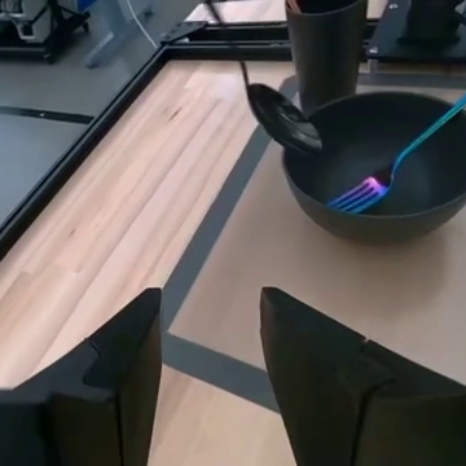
How far must the end effector move forward until its tips are level with the fork located at (369,192), in cm? A rough figure will do. Return JSON. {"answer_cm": 26}
How far must the arm move sideways so the gripper is aligned with the fork located at (369,192), in cm? A rough figure will do. Return JSON. Positive means right. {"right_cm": 16}
Do we move right or left to line up with the bowl located at (369,123)? Return JSON. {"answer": "right"}
Is it a move to the right to line the TCP up with the dark cylindrical cup located at (325,27)? Return JSON. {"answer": true}
Would the jaws have to travel up or down in the wrist-cam image to be aimed directly at the dark cylindrical cup located at (325,27)? Return JSON. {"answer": "up"}
